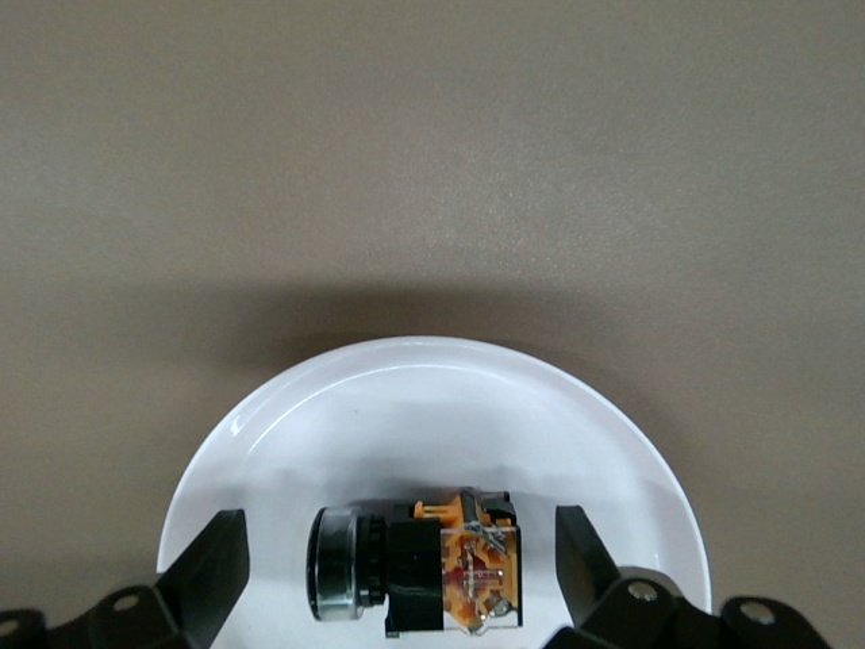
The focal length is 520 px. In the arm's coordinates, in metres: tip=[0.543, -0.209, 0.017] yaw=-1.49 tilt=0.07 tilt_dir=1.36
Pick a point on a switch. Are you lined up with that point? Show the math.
Switch: pixel (412, 563)
Going straight down, the gripper lands at: (409, 486)
Gap right in the image ≈ 0.004 m
Gap up in the image ≈ -0.014 m
Image right, in the arm's axes = (cos(yaw), sin(yaw)) = (cos(-1.49), sin(-1.49)) = (0.081, -0.997)
Image up, in the arm's axes = (-sin(yaw), cos(yaw)) = (0.997, 0.081)
Move = gap right × image right + gap up × image up = 0.004 × (0.081, -0.997) + (-0.014) × (0.997, 0.081) = (-0.014, -0.005) m
New position = tip + move = (0.543, -0.209) + (-0.014, -0.005) = (0.529, -0.214) m
Length of the move = √((-0.014)² + (-0.005)²) = 0.015 m
Lined up (within 0.02 m)? 0.015 < 0.02, so yes
